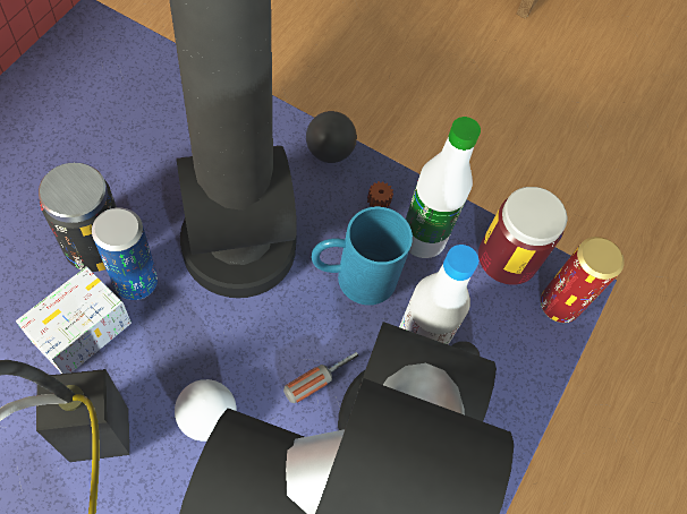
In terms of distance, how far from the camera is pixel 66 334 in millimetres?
817

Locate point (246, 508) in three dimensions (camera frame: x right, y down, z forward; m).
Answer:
(-0.072, 0.188, 0.558)

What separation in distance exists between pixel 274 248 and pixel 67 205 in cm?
24.3

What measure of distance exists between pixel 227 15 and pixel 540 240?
447 mm

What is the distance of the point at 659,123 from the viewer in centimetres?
204.1

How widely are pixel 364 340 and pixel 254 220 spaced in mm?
211

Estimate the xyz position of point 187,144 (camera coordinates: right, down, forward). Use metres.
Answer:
(-0.209, -0.151, 1.020)

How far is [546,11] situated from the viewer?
2.193 m

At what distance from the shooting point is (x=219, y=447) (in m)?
0.571

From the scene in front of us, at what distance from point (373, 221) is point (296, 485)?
1.322ft

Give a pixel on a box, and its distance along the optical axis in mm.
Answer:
[75, 320], 825 mm

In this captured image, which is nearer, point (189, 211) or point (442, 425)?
point (442, 425)

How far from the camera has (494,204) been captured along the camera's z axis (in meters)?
1.874

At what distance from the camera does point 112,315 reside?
84.4 centimetres

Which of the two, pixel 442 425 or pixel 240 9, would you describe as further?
pixel 240 9

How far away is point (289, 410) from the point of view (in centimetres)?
86.5

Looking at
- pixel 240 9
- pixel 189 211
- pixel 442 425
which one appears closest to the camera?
pixel 442 425

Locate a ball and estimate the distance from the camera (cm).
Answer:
[202, 408], 79.0 cm

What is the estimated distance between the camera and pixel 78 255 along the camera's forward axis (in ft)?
2.880

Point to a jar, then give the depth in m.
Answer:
(75,210), 0.810 m
